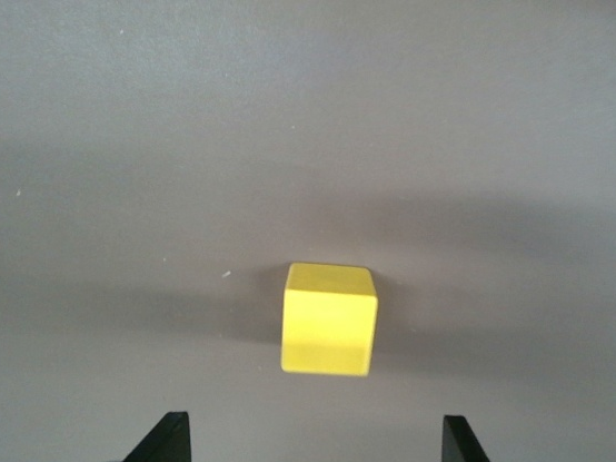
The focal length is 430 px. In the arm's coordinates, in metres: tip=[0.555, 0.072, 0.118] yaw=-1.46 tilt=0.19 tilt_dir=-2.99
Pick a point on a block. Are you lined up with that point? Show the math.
Block: at (329, 318)
Going straight down, the gripper lands at: (325, 340)
Gap right in the image ≈ 0.002 m
Gap up in the image ≈ 0.012 m
Image right, in the arm's axes = (cos(yaw), sin(yaw)) = (cos(-1.46), sin(-1.46)) = (0.111, -0.994)
Image up, in the arm's axes = (-sin(yaw), cos(yaw)) = (0.994, 0.111)
Move = gap right × image right + gap up × image up = 0.002 × (0.111, -0.994) + 0.012 × (0.994, 0.111) = (0.012, -0.001) m
Goal = tip + move = (0.555, 0.072) + (0.012, -0.001) = (0.567, 0.071) m
Distance to move = √(0.012² + (-0.001)²) = 0.012 m
Lined up (within 0.02 m)? 0.012 < 0.02, so yes
